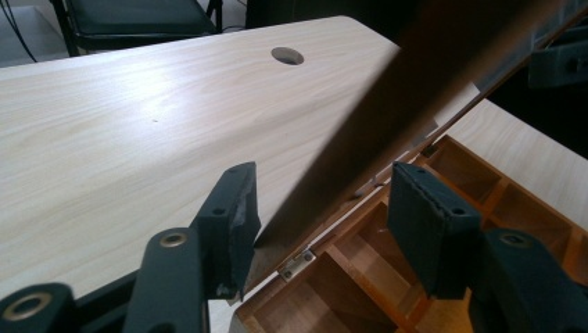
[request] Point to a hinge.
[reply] (x=298, y=262)
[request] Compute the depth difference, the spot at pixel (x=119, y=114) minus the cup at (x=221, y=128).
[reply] not in the image
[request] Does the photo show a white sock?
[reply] no
